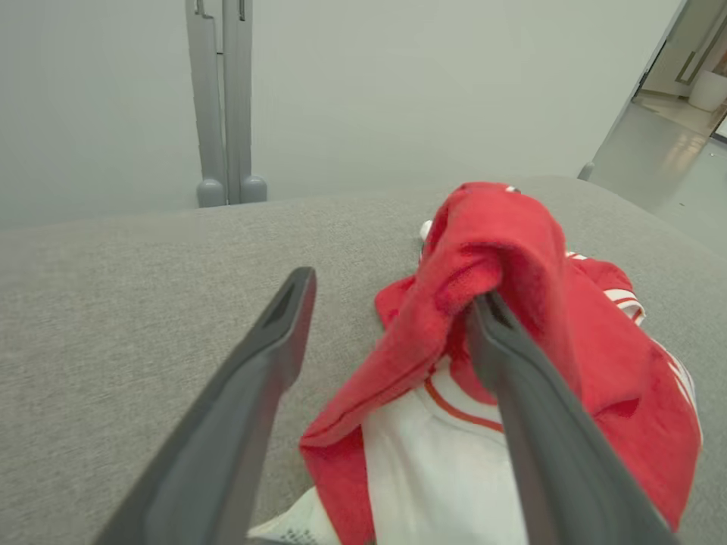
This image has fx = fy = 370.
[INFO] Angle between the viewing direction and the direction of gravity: 52°
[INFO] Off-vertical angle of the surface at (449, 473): 75°
